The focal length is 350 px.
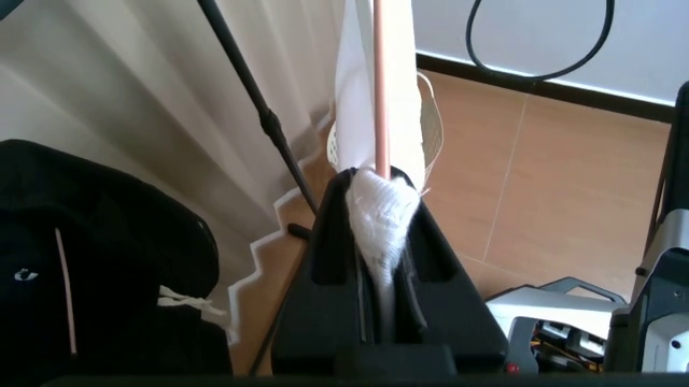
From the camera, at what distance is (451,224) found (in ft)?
4.225

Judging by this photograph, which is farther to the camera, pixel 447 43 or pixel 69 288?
pixel 447 43

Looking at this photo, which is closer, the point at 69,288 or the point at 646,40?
the point at 69,288

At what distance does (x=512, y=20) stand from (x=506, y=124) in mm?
389

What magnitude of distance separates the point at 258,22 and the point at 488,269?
1043 millimetres

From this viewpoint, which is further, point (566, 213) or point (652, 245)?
point (566, 213)

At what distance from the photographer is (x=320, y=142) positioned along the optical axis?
1.447 meters

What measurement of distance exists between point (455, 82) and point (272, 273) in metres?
1.143

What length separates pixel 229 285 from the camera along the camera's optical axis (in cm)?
121.8

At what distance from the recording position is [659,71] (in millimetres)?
1153

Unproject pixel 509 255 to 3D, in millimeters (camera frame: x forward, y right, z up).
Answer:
(1203, 589, -218)

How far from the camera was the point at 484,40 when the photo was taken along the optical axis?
1343 mm

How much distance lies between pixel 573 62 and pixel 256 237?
4.318 feet

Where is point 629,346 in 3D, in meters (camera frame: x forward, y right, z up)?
(0.385, 0.325, -0.174)

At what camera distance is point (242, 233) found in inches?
45.45

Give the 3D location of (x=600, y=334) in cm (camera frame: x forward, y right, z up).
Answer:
(87.9, 66.8, -36.6)

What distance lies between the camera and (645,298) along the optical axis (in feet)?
1.214

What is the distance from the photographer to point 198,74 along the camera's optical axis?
72.2 centimetres

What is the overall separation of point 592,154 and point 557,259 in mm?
449

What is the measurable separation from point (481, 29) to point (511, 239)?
792 millimetres

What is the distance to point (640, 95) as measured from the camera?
124.9 centimetres
